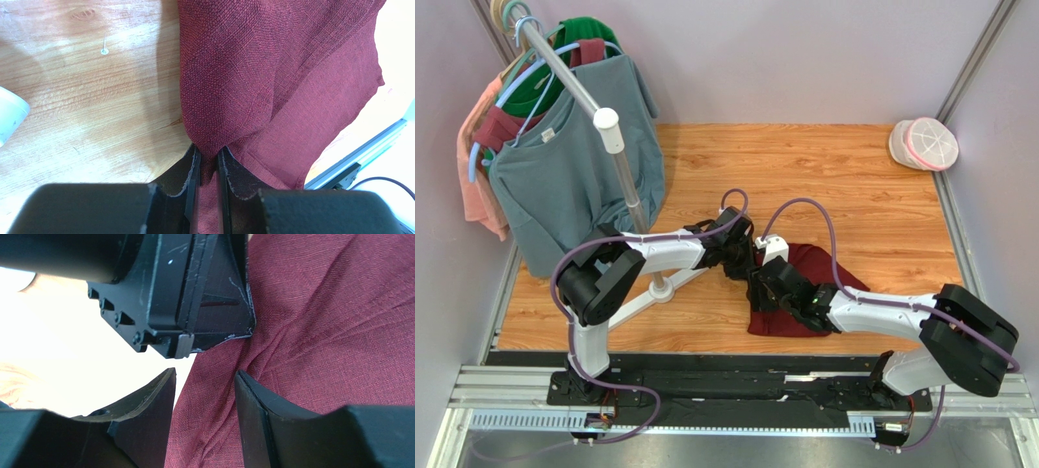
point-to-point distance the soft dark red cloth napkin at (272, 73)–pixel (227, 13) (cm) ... 5.5
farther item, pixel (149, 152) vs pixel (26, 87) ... pixel (149, 152)
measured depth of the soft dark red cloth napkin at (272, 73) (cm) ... 13.9
